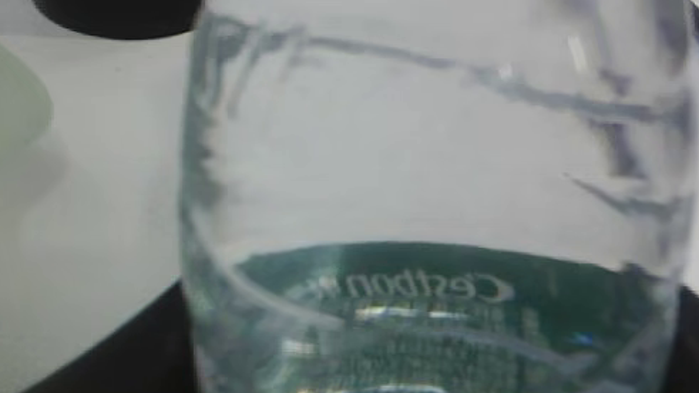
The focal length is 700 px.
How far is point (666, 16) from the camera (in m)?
0.361
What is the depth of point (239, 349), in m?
0.107
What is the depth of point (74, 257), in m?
0.189
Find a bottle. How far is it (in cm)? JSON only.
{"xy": [436, 194], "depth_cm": 22.9}
